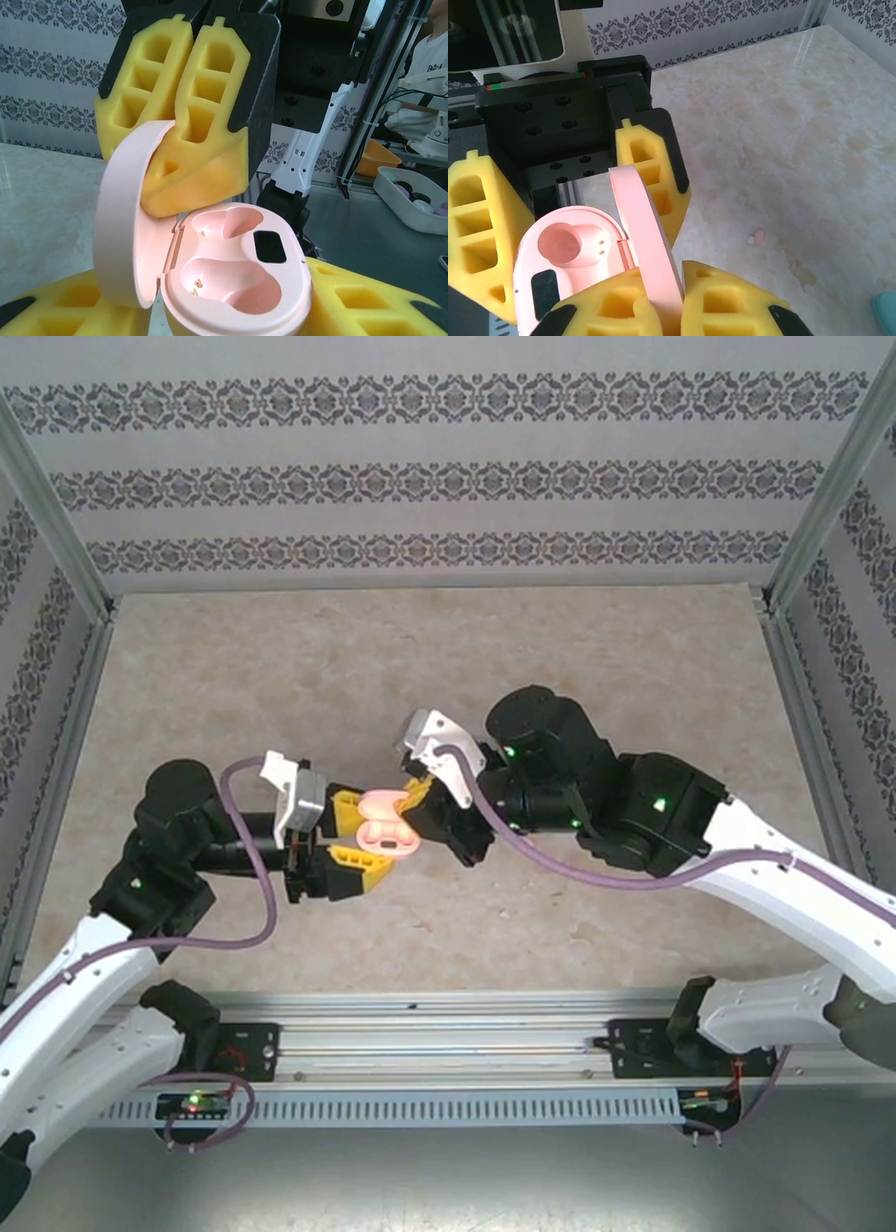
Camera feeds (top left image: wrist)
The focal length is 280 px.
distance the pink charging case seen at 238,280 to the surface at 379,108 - 30 in
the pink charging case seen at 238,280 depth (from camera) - 3 in
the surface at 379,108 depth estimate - 27 in
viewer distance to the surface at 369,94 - 27 in
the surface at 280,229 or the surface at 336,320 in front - the surface at 336,320
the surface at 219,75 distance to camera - 3 in
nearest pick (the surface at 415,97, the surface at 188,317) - the surface at 188,317
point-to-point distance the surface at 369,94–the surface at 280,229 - 29 in
